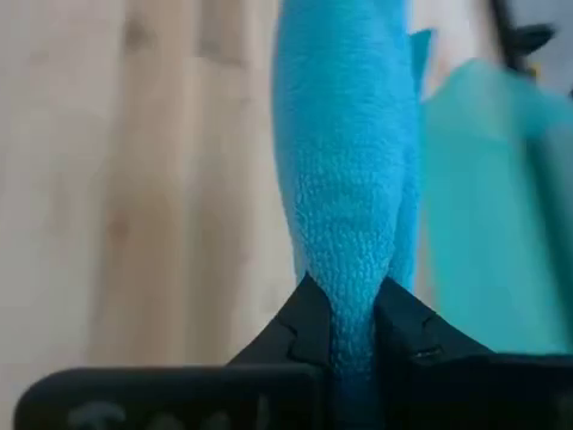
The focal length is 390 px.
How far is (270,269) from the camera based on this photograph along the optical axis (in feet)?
0.757

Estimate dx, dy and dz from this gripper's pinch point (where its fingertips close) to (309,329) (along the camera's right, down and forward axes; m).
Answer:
(-0.010, 0.001, -0.039)

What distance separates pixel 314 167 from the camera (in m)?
0.093

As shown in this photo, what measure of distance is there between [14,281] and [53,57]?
117mm

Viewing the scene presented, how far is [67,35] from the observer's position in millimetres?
213

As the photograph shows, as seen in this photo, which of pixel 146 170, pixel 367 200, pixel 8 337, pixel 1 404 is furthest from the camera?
pixel 146 170

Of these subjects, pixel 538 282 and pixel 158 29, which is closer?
pixel 158 29

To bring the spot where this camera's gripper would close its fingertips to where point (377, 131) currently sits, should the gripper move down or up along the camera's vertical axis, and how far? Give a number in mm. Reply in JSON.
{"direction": "up", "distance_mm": 40}

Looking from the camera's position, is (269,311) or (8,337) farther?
(269,311)

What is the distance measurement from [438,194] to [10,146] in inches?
11.49

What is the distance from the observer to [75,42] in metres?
0.214

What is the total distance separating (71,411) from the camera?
1.41 inches

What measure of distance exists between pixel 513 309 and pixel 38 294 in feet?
1.137

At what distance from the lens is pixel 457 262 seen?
1.016ft

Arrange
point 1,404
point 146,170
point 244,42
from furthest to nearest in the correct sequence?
point 244,42 → point 146,170 → point 1,404

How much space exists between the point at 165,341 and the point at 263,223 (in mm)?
85

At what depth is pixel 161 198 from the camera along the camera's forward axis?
21.2cm

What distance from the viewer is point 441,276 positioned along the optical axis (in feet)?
0.971

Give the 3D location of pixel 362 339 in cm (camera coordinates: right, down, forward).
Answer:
(1.6, 2.6, 7.9)

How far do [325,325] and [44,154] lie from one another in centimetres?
18.0

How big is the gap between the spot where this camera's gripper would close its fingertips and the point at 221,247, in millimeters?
122

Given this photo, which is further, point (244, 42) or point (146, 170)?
point (244, 42)

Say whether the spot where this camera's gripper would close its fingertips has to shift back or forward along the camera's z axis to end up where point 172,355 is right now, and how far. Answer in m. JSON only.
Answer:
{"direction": "forward", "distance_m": 0.084}

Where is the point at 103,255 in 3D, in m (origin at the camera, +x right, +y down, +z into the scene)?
(-0.089, 0.020, 0.191)

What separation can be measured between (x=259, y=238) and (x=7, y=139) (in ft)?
0.443

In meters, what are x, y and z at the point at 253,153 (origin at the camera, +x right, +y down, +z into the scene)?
(-0.021, -0.039, 0.247)

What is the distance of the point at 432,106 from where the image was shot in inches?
12.37
